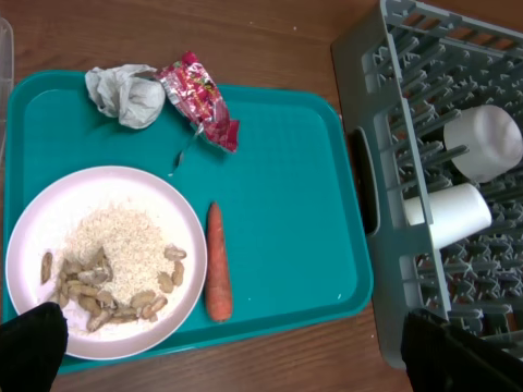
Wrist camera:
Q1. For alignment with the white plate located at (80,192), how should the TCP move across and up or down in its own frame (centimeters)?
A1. The sideways and vertical offset from the gripper's axis to the white plate located at (80,192) is 15.7 cm to the left and 8.0 cm down.

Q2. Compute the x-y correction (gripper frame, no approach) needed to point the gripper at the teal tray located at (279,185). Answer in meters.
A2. The in-plane displacement from the gripper axis to the teal tray located at (279,185) amounts to 0.057 m to the right and 0.117 m down.

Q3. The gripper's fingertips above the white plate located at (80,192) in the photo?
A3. No.

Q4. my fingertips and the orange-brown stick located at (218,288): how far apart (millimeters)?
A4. 284 mm in a straight line.

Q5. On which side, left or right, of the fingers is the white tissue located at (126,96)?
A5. Pretty sure it's left.

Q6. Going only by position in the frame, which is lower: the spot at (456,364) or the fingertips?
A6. In the frame, the spot at (456,364) appears lower than the fingertips.

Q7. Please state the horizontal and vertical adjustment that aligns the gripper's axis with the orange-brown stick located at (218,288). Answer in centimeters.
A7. Shift 1.8 cm to the left and 17.8 cm down.

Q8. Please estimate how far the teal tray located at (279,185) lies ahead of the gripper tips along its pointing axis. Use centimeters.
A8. About 35.0 cm, forward only.

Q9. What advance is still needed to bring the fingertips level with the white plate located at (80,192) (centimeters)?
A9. Looks like 25.1 cm.

